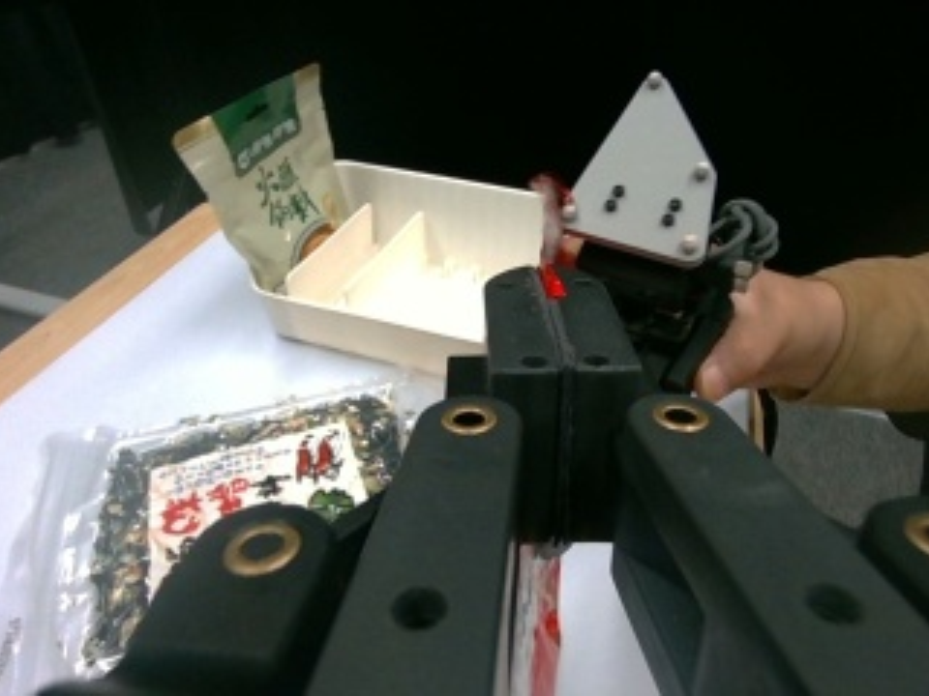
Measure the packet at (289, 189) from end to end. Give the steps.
Actual size ≈ 12.4 cm
Opposite edges: (241, 97), (318, 243)
Size in pixels = √((318 − 241)² + (243 − 97)²) = 165 px
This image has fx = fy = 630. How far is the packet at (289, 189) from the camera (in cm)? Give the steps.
Depth = focal length × actual size ÷ size in pixels = 630 × 12.4 ÷ 165 = 47.3 cm
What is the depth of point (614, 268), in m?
0.255
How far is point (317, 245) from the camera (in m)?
0.506
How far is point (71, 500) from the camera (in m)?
0.365
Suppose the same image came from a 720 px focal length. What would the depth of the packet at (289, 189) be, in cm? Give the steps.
Depth = focal length × actual size ÷ size in pixels = 720 × 12.4 ÷ 165 = 54.1 cm
